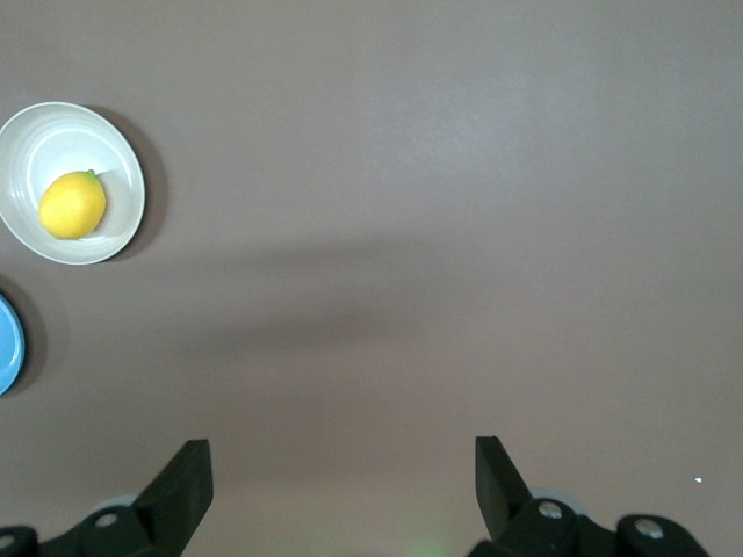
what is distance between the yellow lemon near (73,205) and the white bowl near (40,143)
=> I'd say 114 mm.
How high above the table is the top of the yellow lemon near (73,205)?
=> It reaches 60 mm.
